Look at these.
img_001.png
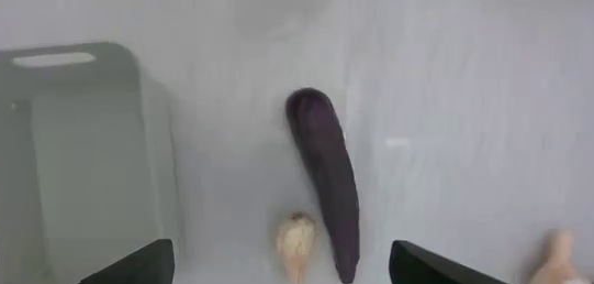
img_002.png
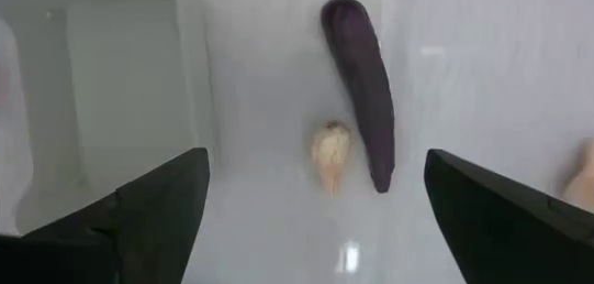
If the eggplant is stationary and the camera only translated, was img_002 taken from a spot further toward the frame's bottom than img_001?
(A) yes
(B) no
A
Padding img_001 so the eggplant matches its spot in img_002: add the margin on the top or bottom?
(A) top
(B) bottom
B
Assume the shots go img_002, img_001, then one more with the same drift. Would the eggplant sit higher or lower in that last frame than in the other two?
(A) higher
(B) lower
B
